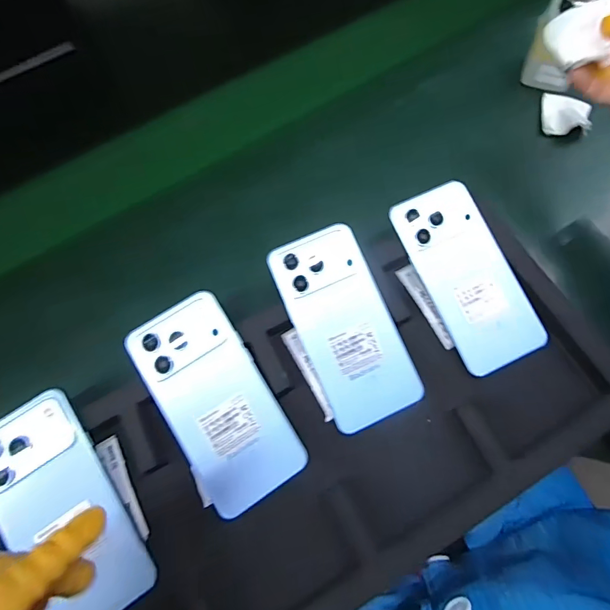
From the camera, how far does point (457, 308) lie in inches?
13.69

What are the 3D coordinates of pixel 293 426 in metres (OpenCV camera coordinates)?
(-0.007, 0.094, 0.350)

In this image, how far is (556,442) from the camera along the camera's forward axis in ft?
1.03

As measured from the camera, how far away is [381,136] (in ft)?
1.45

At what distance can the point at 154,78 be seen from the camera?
101.8 cm

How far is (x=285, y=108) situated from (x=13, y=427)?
381mm

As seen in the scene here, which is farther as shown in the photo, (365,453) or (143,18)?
(143,18)

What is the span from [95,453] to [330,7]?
44.49 inches

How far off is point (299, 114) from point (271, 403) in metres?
0.31

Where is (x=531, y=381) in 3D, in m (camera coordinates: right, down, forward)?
(0.187, 0.061, 0.333)

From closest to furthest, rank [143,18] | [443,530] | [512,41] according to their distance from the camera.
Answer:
[443,530], [512,41], [143,18]

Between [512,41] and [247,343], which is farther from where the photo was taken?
[512,41]

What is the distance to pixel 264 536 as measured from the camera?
331 millimetres

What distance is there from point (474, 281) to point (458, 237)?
0.04 meters

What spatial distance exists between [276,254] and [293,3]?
3.266 ft

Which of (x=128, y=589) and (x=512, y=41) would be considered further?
(x=512, y=41)

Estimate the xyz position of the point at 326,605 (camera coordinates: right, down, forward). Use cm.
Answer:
(1.8, 19.8, 30.8)

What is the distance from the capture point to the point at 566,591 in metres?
0.27

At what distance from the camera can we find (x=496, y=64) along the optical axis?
42.7 cm

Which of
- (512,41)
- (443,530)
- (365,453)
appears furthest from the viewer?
(512,41)

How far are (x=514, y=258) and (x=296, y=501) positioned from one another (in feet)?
0.88

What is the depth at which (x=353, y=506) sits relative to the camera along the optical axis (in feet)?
1.07

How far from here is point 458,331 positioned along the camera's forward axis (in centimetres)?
34.7
